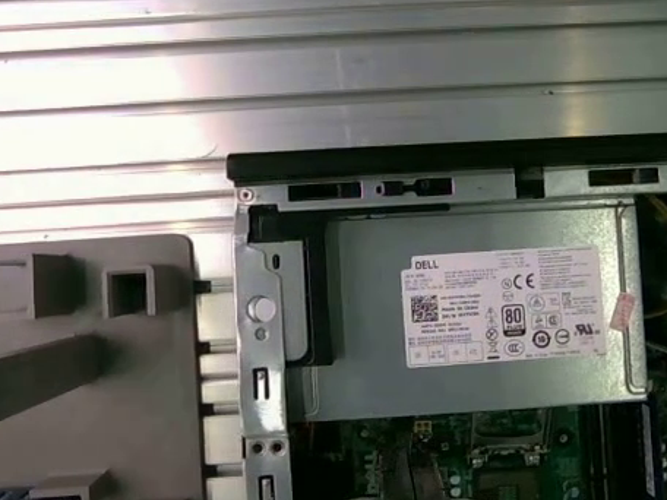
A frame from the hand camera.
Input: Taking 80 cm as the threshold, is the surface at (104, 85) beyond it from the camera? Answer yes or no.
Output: No
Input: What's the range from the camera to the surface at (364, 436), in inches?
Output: 14.1 in
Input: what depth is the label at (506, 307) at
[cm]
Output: 21.9 cm
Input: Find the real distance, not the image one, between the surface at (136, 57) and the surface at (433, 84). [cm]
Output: 19.9 cm
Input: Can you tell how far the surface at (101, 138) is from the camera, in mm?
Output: 392 mm
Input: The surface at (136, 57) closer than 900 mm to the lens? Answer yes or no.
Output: Yes
